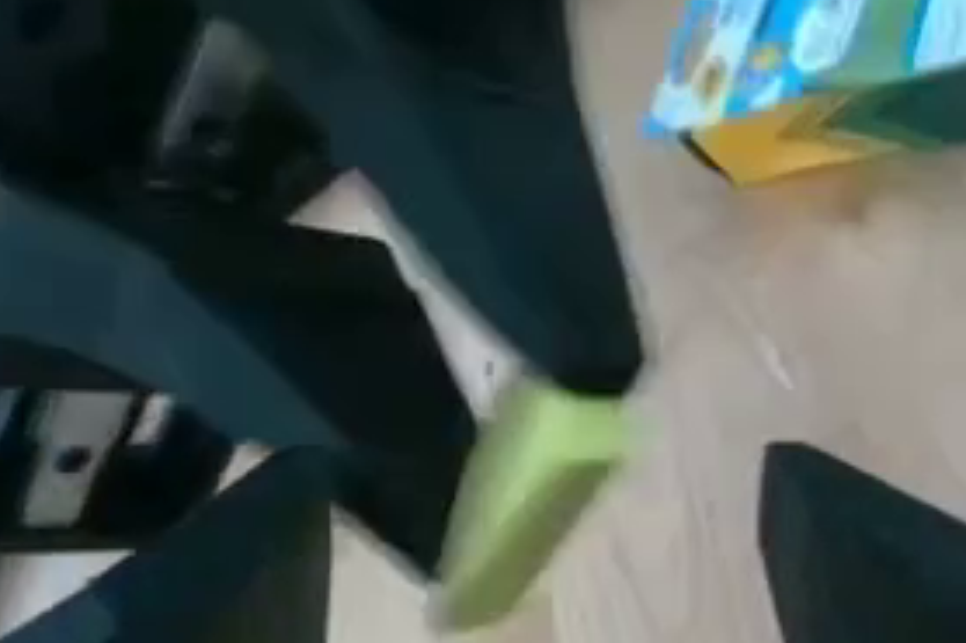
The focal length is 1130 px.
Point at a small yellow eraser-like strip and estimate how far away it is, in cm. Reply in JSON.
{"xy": [554, 436], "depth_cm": 9.5}
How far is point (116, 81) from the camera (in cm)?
15.6
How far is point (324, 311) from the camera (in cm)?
13.6
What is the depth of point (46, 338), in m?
0.142
